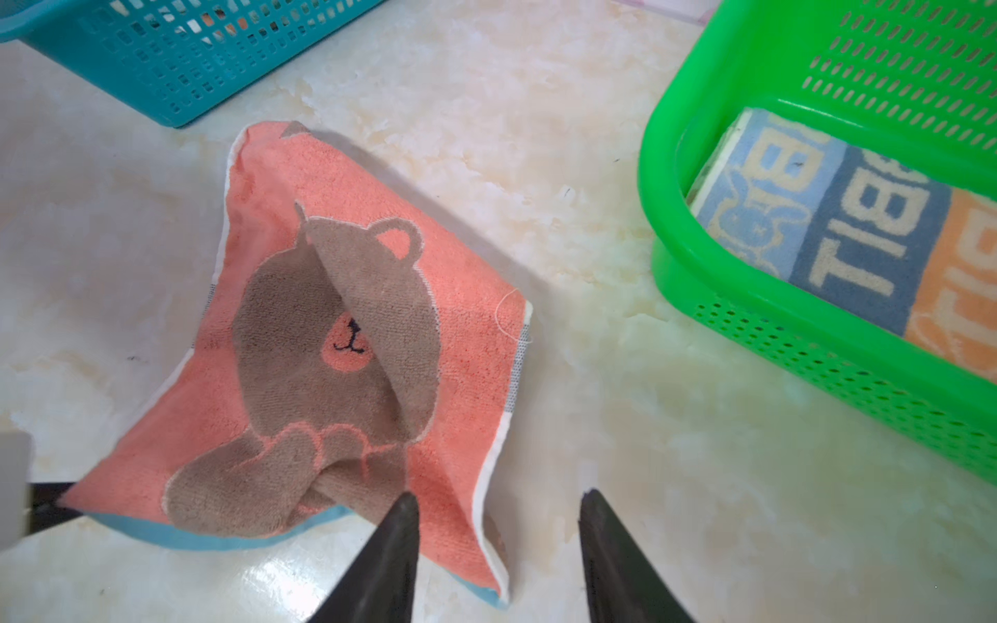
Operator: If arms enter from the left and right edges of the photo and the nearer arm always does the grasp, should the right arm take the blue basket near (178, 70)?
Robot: no
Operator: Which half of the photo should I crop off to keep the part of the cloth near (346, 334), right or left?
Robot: right
